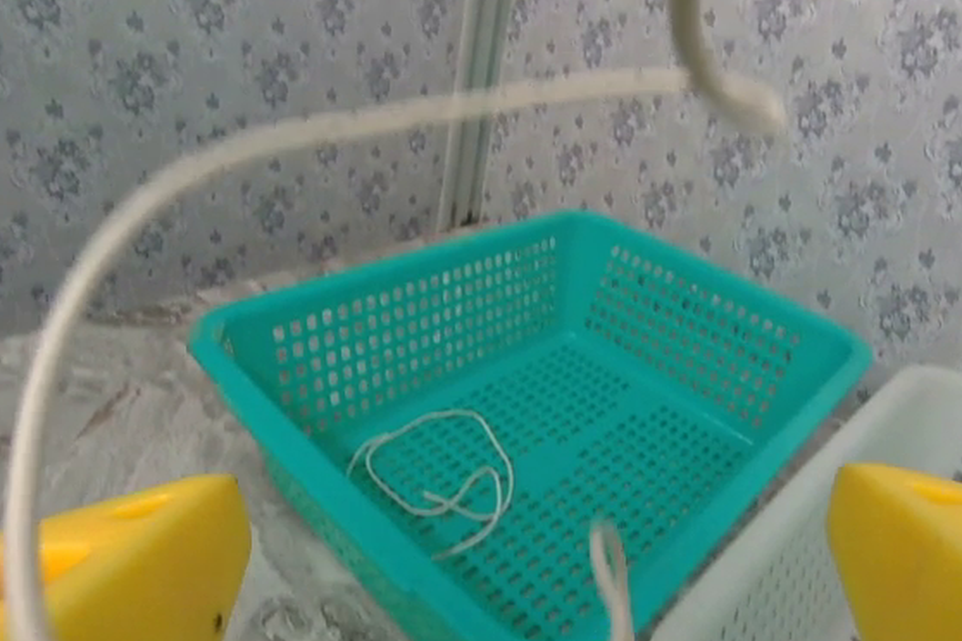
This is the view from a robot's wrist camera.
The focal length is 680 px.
Euclidean distance, fingertips → the white coil at (438, 474)?
A) 743 millimeters B) 161 millimeters C) 346 millimeters
C
